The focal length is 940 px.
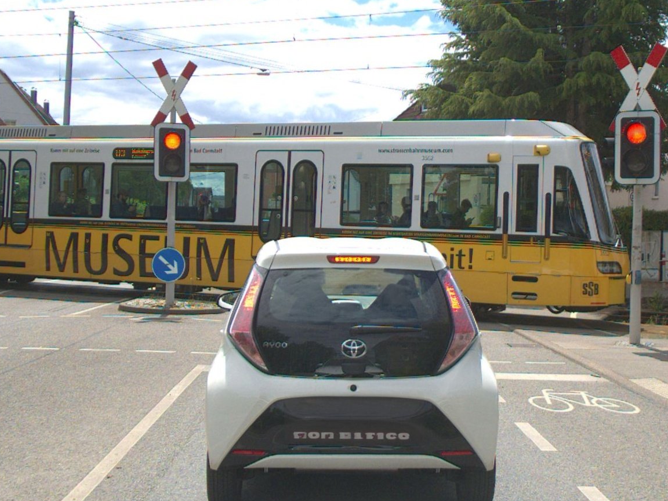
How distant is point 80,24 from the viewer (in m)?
40.0

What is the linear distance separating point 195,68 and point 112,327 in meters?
5.26

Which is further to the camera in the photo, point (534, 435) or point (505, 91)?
point (505, 91)

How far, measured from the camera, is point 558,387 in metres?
9.64

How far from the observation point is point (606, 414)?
8065mm

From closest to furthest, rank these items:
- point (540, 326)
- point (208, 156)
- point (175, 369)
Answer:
point (175, 369) < point (540, 326) < point (208, 156)

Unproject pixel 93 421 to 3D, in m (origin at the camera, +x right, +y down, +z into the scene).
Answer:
(-1.90, 1.28, 7.46)

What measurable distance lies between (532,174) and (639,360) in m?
6.23

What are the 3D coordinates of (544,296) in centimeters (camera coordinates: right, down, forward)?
(387, 81, 1722)

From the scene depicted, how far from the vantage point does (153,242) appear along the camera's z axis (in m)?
20.3

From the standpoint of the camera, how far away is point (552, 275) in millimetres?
17092

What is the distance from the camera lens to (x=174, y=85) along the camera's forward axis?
17.1m

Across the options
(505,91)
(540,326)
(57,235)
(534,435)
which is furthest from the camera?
(505,91)

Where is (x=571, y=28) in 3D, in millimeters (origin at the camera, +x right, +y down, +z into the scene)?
(7078, -6319, 27634)

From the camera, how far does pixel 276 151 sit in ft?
63.0

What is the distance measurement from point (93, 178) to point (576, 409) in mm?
15049

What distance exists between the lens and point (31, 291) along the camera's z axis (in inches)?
870

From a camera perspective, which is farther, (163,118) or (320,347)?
(163,118)

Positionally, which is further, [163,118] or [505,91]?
[505,91]

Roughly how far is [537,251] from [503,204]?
2095 millimetres

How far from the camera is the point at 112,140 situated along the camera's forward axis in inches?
833

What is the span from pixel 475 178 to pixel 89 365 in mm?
9112

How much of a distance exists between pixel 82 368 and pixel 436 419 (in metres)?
6.48
